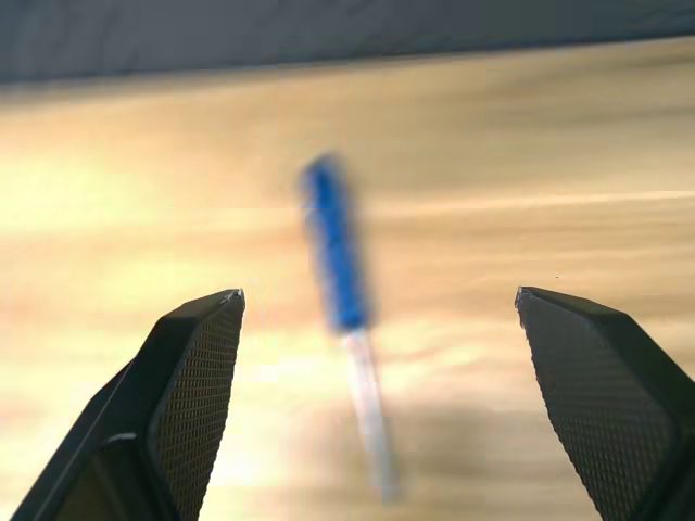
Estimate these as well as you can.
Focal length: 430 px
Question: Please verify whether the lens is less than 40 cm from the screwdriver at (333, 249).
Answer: yes

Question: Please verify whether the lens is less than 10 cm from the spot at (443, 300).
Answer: no

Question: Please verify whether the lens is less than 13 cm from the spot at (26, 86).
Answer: no

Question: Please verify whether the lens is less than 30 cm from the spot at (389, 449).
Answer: yes

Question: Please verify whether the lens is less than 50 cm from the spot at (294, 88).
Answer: yes

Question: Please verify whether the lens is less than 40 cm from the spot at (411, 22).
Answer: yes

